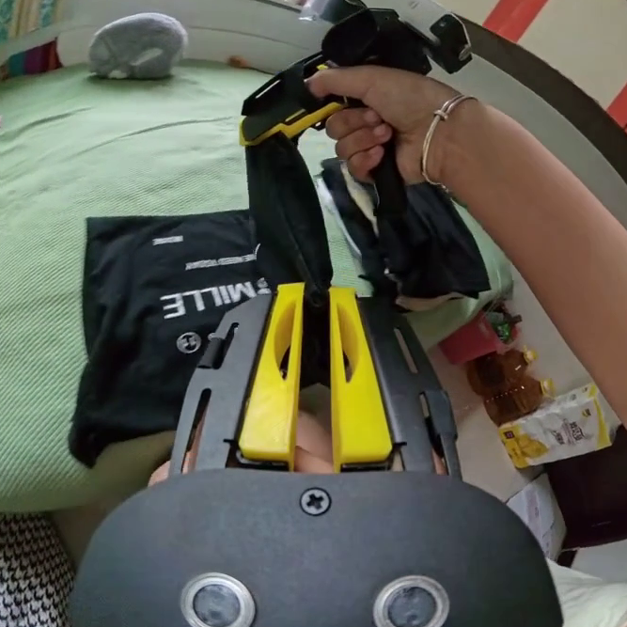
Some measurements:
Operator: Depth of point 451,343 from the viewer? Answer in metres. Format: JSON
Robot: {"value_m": 1.18}
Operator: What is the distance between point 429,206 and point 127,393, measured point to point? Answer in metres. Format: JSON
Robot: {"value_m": 0.52}
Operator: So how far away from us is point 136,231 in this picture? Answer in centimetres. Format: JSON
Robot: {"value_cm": 36}
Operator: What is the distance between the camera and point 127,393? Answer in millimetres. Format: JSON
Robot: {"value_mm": 264}
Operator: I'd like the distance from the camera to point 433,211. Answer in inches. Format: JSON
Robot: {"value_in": 16}
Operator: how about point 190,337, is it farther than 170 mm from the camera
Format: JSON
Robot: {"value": true}
